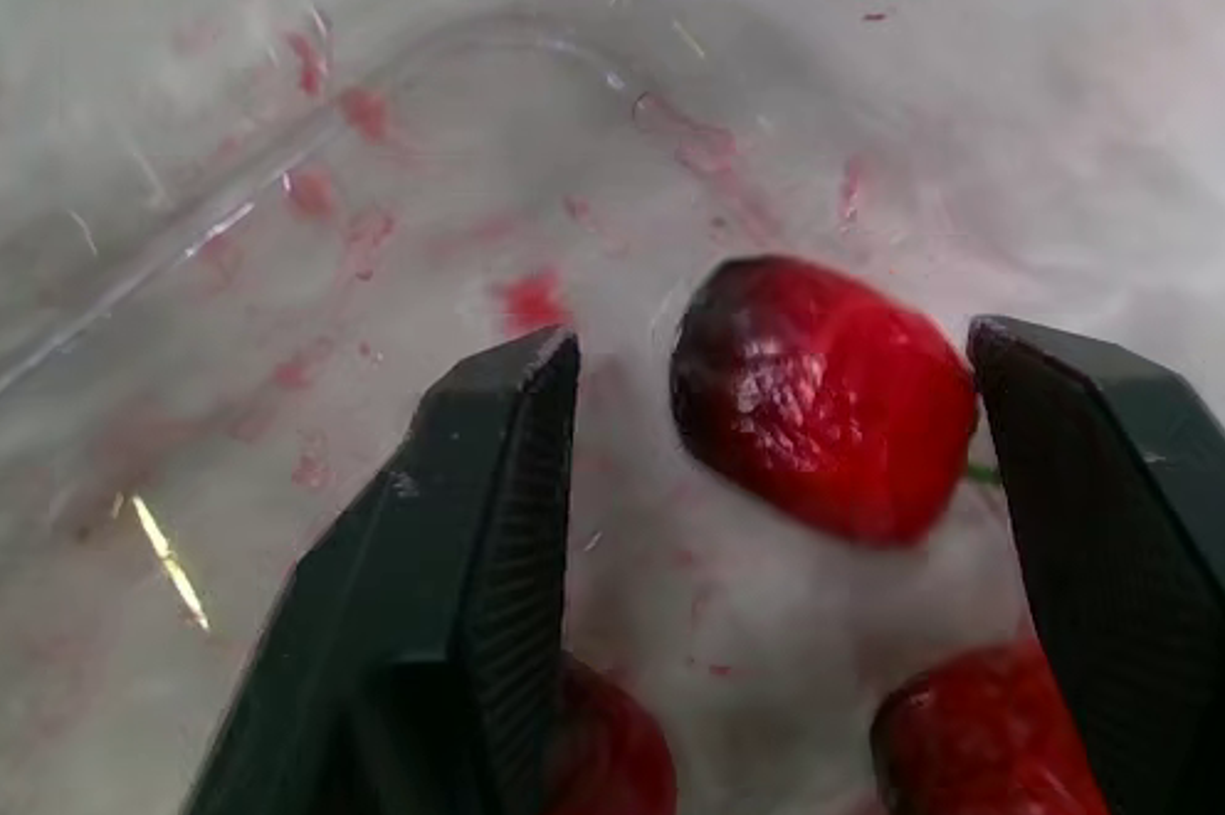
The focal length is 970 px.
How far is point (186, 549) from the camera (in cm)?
10.0
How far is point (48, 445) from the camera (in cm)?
9.9
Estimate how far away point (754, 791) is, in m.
0.10
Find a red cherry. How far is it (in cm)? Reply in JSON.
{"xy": [821, 396], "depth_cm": 9.4}
